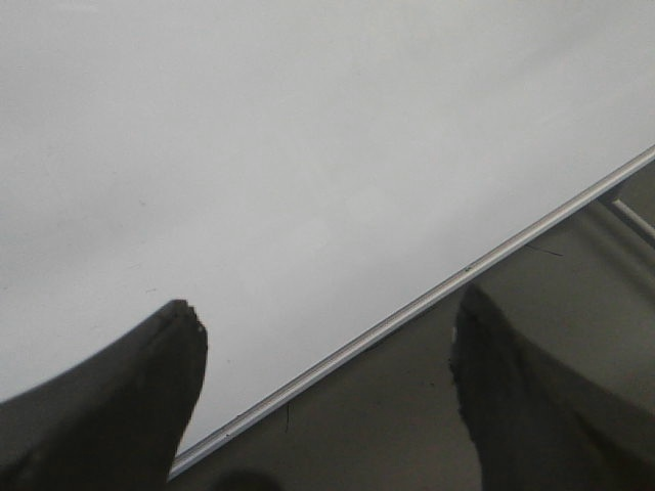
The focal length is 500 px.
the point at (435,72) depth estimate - 414 mm.
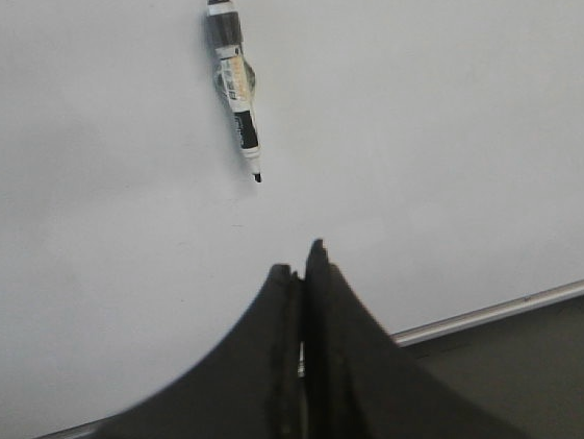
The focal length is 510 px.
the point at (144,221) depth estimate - 418 mm.
